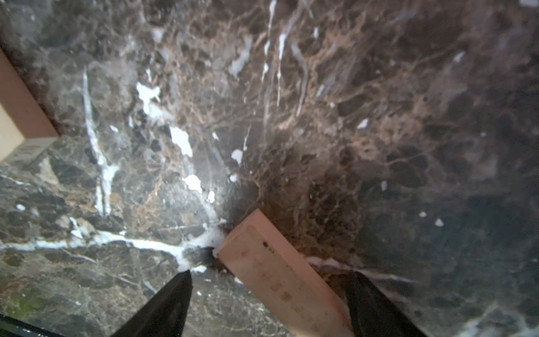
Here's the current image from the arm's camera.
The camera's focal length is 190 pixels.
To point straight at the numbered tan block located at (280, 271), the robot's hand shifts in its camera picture up.
